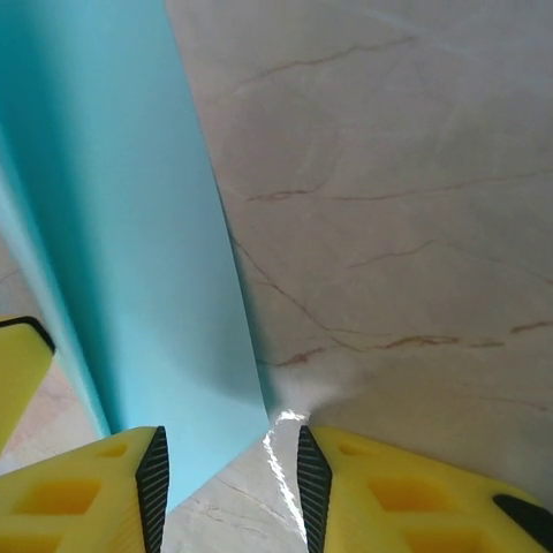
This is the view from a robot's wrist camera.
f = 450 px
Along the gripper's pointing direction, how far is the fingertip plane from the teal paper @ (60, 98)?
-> 1.9 cm
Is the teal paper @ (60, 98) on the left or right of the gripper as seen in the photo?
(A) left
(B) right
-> A
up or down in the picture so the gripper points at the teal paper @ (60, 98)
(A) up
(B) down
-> A
